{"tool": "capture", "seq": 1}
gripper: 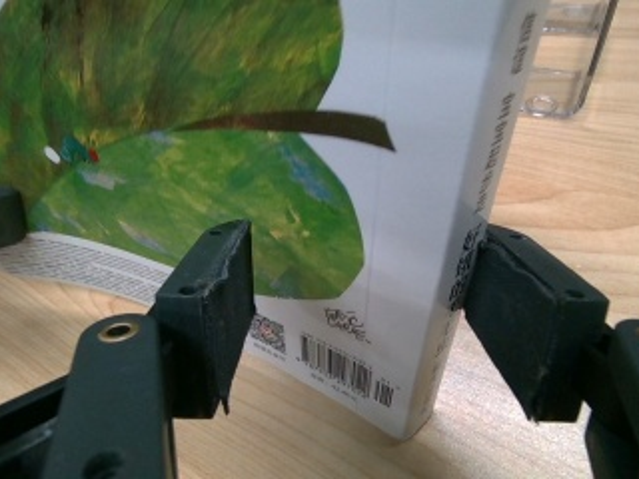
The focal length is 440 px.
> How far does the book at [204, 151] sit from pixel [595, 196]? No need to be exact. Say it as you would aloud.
One hundred sixty-six millimetres.
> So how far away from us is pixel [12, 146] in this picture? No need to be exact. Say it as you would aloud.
One hundred forty-one millimetres.
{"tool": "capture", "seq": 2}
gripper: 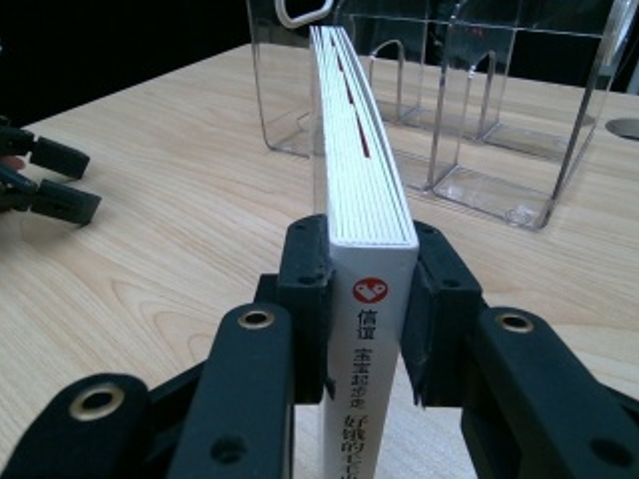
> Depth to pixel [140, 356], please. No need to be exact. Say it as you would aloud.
Two hundred twenty-two millimetres.
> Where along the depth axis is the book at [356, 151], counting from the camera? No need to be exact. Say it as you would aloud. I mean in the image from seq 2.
One hundred twelve millimetres.
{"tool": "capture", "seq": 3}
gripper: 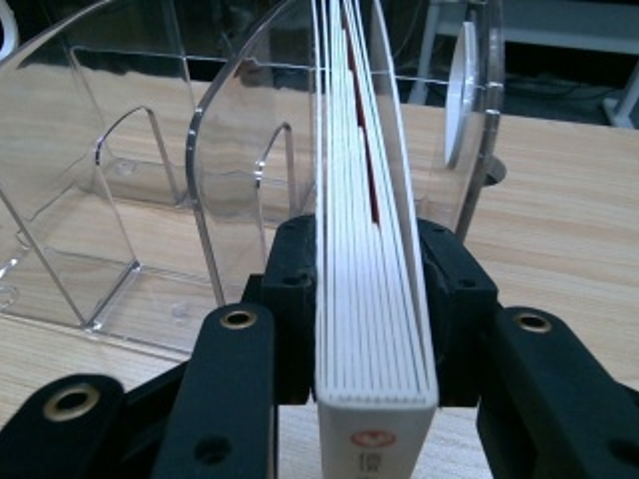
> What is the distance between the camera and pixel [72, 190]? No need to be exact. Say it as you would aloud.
One hundred ninety millimetres.
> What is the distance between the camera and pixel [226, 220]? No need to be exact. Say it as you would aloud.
One hundred fifty-five millimetres.
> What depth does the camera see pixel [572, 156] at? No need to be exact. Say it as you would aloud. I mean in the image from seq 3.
Three hundred twenty-six millimetres.
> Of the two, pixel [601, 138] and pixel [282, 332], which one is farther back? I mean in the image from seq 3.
Pixel [601, 138].
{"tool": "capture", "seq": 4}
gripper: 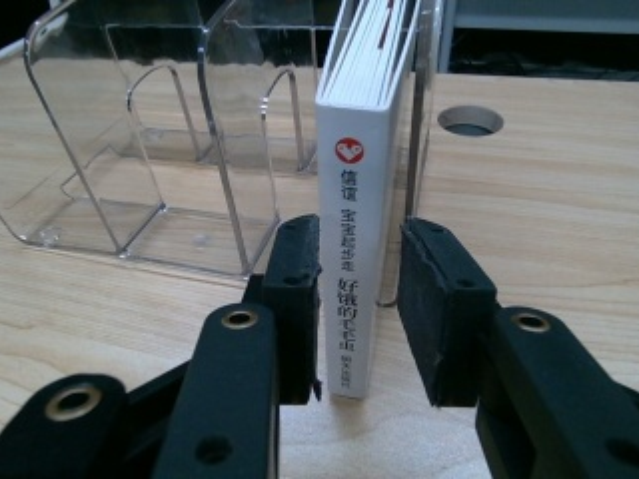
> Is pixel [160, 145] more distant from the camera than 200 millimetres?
Yes.
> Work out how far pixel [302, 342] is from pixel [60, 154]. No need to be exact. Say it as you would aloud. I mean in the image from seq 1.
Ninety-four millimetres.
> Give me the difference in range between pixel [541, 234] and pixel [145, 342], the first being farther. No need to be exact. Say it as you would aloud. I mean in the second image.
Forty-four millimetres.
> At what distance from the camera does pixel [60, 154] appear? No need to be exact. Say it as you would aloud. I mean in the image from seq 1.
One hundred thirty-four millimetres.
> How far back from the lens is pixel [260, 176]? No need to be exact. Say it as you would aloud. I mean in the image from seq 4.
Two hundred seventeen millimetres.
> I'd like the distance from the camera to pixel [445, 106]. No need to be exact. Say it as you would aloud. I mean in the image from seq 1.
Sixty-six millimetres.
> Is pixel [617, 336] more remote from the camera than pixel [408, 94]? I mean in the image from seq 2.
No.
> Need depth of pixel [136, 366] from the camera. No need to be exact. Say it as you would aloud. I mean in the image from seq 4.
Two hundred four millimetres.
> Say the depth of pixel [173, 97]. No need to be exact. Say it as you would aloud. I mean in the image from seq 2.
Five hundred twenty-seven millimetres.
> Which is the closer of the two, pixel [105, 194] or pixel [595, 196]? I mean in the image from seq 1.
Pixel [105, 194].
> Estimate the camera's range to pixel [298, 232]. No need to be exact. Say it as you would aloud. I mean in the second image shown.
Ninety-six millimetres.
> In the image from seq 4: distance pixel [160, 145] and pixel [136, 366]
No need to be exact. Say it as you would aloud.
One hundred ninety-nine millimetres.
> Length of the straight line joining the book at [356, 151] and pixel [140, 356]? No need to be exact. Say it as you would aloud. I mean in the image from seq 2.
One hundred seventy-one millimetres.
